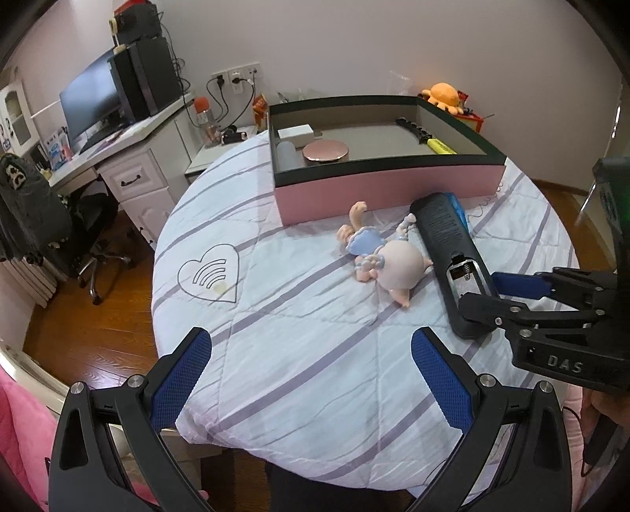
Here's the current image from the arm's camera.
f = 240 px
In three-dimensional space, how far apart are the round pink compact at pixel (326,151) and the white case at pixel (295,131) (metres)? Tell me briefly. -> Somewhere around 0.139 m.
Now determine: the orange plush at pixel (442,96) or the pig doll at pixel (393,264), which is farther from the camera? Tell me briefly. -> The farther one is the orange plush.
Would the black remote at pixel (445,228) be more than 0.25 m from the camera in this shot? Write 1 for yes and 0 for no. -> 0
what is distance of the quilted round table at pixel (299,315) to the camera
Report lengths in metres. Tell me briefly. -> Estimated at 0.176 m.
